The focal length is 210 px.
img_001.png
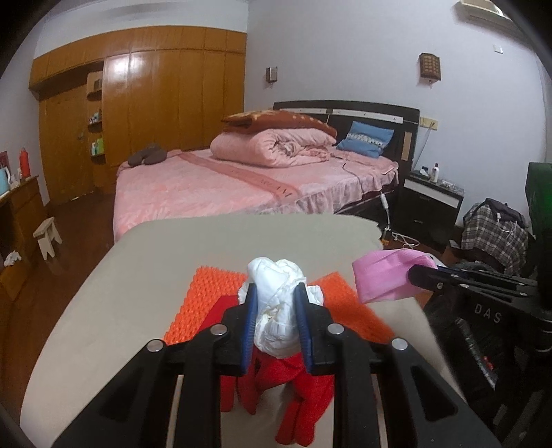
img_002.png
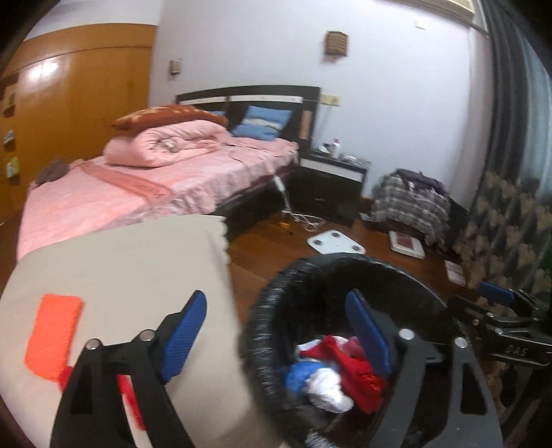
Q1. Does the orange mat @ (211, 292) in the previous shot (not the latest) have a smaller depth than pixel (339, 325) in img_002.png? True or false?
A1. True.

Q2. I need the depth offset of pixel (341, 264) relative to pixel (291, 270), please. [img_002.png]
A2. 4.5 centimeters.

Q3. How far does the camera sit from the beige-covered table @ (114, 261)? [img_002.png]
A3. 30.5 centimeters.

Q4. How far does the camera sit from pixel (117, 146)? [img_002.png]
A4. 95.3 centimeters.

